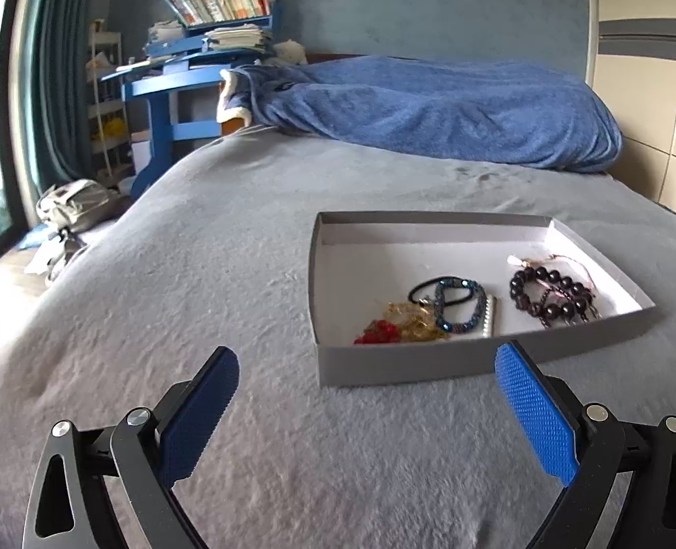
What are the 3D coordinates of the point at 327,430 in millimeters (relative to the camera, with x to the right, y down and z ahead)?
(-7, 84, 160)

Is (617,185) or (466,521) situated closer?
(466,521)

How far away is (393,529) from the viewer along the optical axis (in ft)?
0.360

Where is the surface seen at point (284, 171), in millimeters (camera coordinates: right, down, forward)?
(-105, -195, 585)

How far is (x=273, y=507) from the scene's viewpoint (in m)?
0.119

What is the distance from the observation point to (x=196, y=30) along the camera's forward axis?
1208 millimetres

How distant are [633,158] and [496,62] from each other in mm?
942

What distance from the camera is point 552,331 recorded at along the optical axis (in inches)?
6.62

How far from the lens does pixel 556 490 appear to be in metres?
0.109

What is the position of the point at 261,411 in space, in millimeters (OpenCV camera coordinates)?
(-45, 78, 168)

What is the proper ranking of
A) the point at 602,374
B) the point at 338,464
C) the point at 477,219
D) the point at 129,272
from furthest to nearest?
1. the point at 477,219
2. the point at 129,272
3. the point at 602,374
4. the point at 338,464

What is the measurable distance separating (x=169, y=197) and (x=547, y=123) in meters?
1.043

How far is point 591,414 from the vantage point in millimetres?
58

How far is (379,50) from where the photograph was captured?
139.9cm

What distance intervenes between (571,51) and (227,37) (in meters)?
1.940

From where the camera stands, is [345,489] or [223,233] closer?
[345,489]

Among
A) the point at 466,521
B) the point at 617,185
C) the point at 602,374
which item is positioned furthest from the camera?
the point at 617,185

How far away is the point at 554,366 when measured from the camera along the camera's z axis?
0.184 m

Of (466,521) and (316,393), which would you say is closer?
(466,521)

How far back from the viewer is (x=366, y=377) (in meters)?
0.178

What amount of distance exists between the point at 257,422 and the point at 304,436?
0.028 meters

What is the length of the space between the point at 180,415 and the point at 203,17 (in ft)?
6.076

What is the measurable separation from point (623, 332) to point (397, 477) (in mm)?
216
